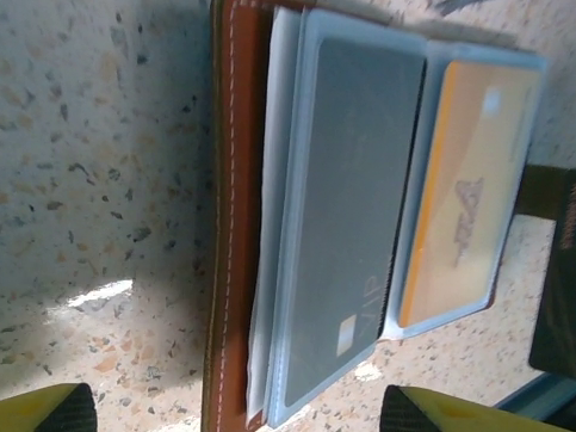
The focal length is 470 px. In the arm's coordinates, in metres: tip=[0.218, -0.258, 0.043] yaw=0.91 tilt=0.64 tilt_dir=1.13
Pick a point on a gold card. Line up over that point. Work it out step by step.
Gold card: pixel (487, 106)
Where the gripper would land: (204, 377)
Gap right in the image ~ 0.107 m
Gap up in the image ~ 0.053 m
Image right, in the arm's axes = (cos(yaw), sin(yaw)) = (cos(0.91), sin(0.91)) = (0.614, 0.790)
Image up, in the arm's axes = (-sin(yaw), cos(yaw)) = (-0.790, 0.614)
Move = gap right * image right + gap up * image up = 0.107 * (0.614, 0.790) + 0.053 * (-0.790, 0.614) = (0.024, 0.117) m
Target = tip + move = (0.218, -0.258) + (0.024, 0.117) = (0.242, -0.141) m
Length of the move = sqrt(0.024**2 + 0.117**2) = 0.119 m
Lined up to begin with (within 0.02 m)? 0.119 >= 0.02, so no
